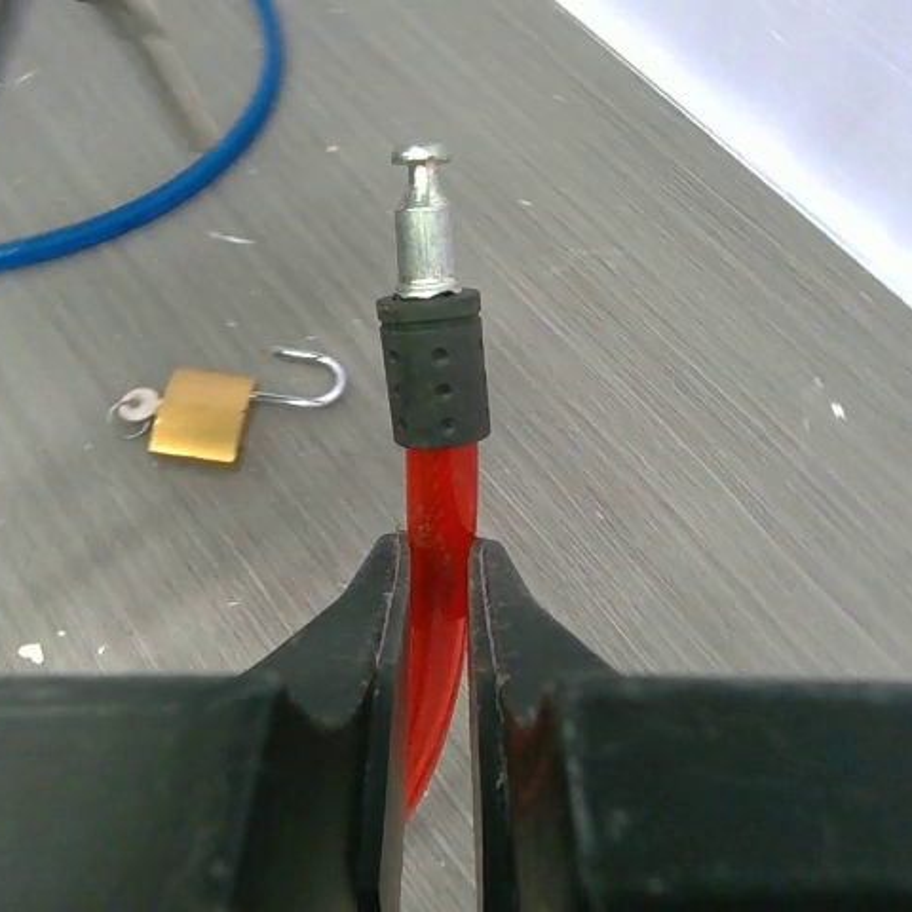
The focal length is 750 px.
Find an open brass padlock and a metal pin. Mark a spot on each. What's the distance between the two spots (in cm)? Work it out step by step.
Open brass padlock: at (206, 415), depth ≈ 34.9 cm
Metal pin: at (420, 196), depth ≈ 12.6 cm
Offset in the image plane ≈ 11.2 cm
Depth offset = 34.9 - 12.6 = 22.3 cm
Distance = √(offset in the image plane² + depth offset²) = √(11.2² + 22.3²) = 25.0 cm
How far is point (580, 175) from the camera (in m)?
0.481
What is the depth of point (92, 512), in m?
0.337
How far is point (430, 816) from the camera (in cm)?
29.6
